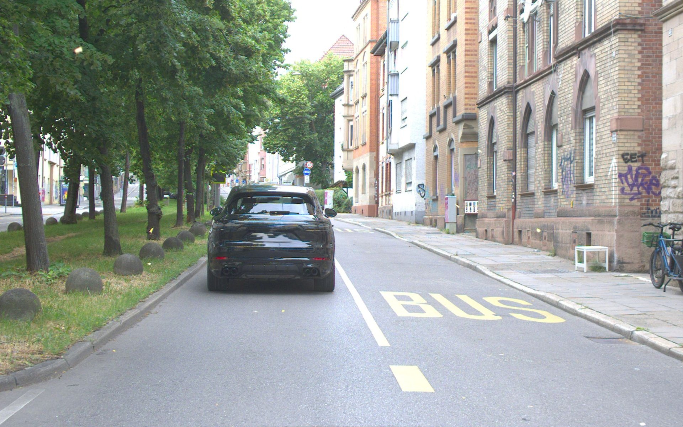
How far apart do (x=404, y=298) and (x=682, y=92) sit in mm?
6346

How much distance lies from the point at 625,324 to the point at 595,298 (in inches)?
135

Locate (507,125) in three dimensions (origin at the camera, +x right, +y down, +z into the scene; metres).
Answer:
(5.22, -2.59, 37.78)

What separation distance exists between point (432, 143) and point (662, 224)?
125 feet

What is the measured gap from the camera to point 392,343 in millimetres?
12714

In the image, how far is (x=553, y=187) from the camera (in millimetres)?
32201

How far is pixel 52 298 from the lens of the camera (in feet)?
49.0

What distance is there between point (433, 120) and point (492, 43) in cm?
1694

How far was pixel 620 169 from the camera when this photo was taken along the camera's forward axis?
24803 mm

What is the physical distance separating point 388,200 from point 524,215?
41864 millimetres

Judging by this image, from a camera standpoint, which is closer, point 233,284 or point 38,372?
point 38,372

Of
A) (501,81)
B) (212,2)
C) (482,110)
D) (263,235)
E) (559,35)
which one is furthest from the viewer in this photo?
(482,110)

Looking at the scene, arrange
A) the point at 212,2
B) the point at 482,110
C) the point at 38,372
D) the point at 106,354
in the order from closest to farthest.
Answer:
the point at 38,372 < the point at 106,354 < the point at 212,2 < the point at 482,110

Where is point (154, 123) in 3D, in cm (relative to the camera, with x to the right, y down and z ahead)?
(-500, -231, 3296)

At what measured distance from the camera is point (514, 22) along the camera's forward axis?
36.6 meters

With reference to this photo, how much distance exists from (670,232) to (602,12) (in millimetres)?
8441

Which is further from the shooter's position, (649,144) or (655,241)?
(649,144)

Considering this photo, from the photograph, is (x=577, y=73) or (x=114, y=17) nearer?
(x=114, y=17)

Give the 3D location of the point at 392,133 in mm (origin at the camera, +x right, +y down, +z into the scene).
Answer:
(3243, -4565, 73640)

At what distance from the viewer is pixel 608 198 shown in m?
25.7

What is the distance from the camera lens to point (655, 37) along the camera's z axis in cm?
2421

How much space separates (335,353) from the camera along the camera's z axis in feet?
38.7

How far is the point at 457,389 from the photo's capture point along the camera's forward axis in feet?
32.0
